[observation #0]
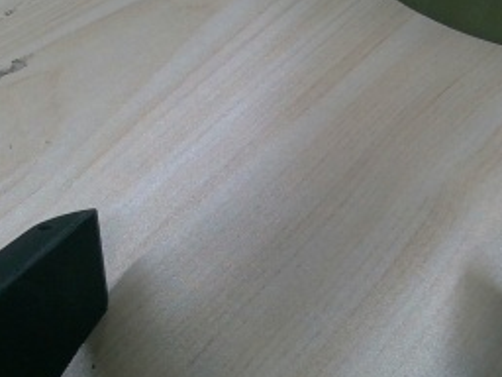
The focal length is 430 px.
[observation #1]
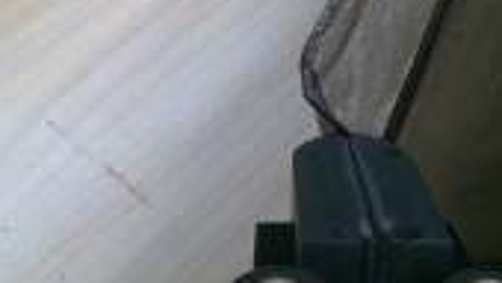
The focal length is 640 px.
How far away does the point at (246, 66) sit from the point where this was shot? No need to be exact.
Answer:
0.24 meters
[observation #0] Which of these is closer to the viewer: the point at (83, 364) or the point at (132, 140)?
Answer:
the point at (83, 364)
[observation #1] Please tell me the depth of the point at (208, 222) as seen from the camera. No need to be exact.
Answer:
0.21 meters
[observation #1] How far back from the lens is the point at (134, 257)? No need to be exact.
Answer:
0.20 meters
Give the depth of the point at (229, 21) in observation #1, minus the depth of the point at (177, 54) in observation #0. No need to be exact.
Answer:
0.11 meters
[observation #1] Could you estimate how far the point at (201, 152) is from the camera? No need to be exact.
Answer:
0.22 meters
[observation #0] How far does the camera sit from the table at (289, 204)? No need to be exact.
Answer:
0.11 meters
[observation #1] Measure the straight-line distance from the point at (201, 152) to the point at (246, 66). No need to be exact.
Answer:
0.04 meters
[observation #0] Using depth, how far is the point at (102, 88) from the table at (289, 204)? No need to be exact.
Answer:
0.07 meters
